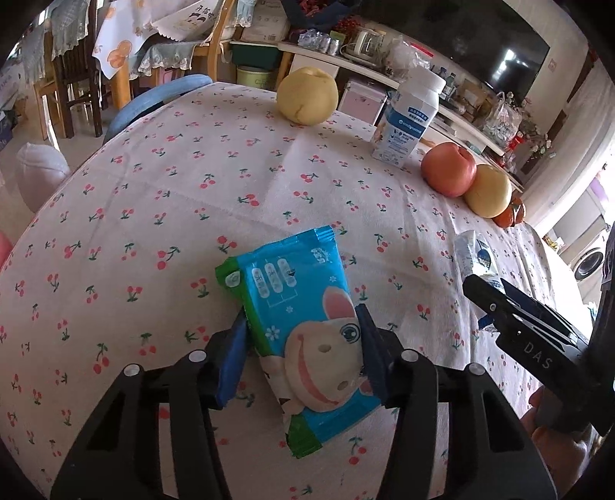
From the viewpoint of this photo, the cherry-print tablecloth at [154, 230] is 140 mm away.
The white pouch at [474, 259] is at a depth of 162 mm.
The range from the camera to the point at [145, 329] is 104 mm.
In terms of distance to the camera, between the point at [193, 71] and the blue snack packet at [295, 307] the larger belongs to the point at [193, 71].
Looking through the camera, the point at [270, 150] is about 223 mm away.
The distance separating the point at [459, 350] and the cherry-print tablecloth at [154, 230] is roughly 246 mm.
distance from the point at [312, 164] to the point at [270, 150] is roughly 46 mm
